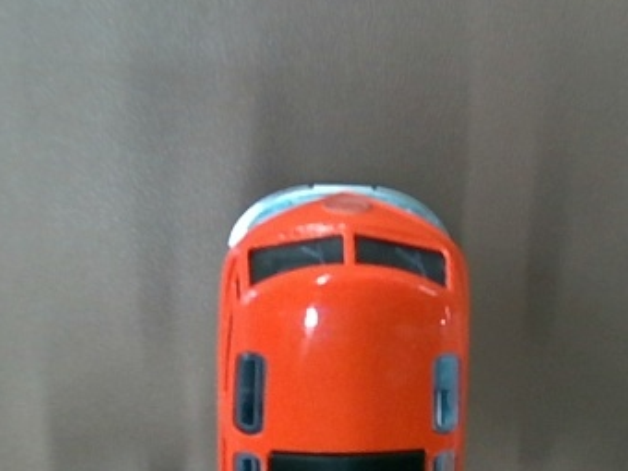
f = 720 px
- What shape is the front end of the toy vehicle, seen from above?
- It is rounded, like a wide curve.
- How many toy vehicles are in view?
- There is one toy vehicle in view.
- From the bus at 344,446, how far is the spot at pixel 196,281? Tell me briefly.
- Looks like 6.2 cm.
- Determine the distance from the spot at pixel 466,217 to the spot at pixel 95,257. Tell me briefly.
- About 8.7 cm apart.
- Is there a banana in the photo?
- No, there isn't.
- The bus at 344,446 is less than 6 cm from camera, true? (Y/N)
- N
